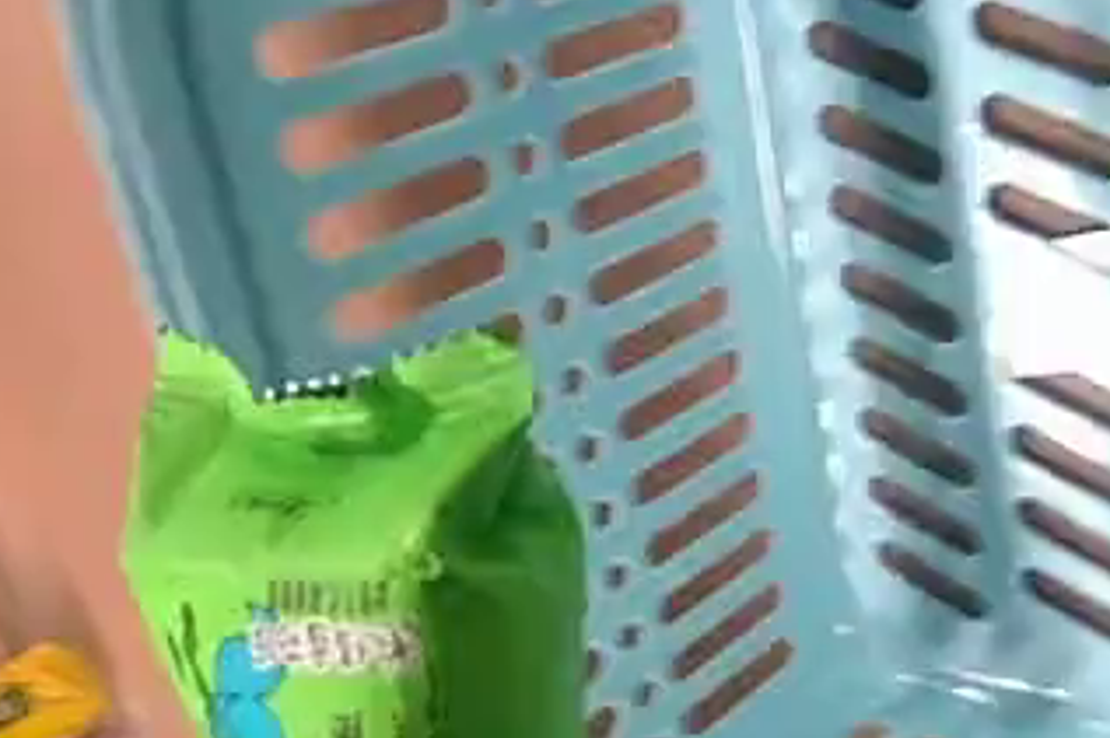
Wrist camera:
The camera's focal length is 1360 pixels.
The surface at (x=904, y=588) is 0.0 cm above the table.
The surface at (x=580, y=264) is 7.7 cm above the table.
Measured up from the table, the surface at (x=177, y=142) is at 17.0 cm.
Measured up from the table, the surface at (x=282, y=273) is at 15.7 cm.
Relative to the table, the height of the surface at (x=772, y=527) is 2.5 cm.
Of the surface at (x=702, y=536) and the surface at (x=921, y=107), the surface at (x=702, y=536) is higher.
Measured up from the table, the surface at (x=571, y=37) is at 6.5 cm.
